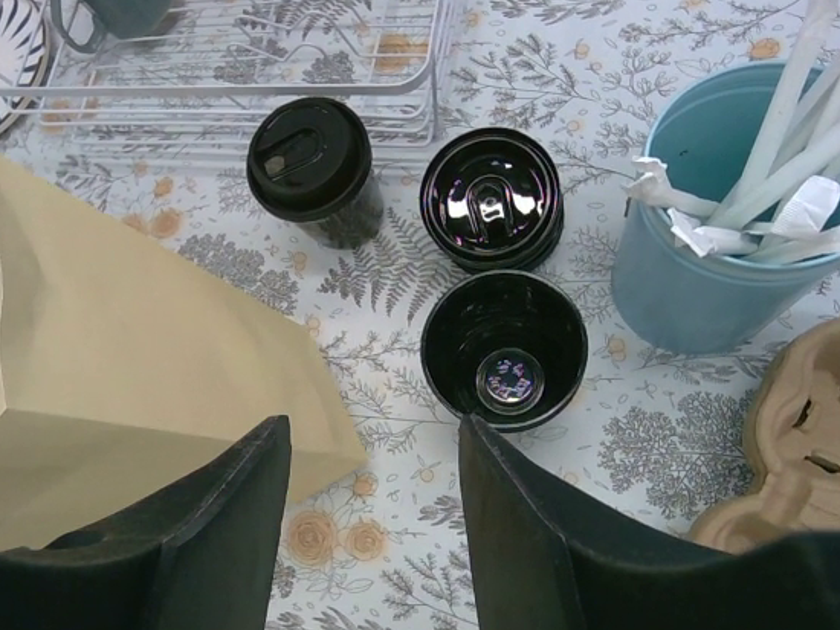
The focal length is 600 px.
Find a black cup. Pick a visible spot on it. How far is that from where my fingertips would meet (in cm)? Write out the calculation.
Where the fingertips would meet: pixel (372, 431), depth ≈ 14.9 cm
Black cup: pixel (491, 186), depth ≈ 39.8 cm
Ahead = object depth - fingertip depth = 39.8 - 14.9 = 24.9 cm
Right of the fingertips ≈ 7.7 cm
Down from the fingertips ≈ -13.1 cm
Total distance = sqrt(ahead^2 + right^2 + down^2) = sqrt(24.9^2 + 7.7^2 + (-13.1)^2) = 29.2 cm
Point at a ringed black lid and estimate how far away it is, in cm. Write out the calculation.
Location: (307, 165)
Edge pixels: (256, 198), (360, 120)
Span in pixels = sqrt((360 - 256)^2 + (198 - 120)^2) = 130 px
Real span ≈ 8.7 cm
Depth = focal length * real span / span in pixels = 600 * 8.7 / 130 = 40.2 cm
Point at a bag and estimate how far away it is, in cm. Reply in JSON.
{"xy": [74, 366], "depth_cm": 20.5}
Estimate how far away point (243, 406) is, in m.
0.30
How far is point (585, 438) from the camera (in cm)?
40.7
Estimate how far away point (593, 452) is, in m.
0.40
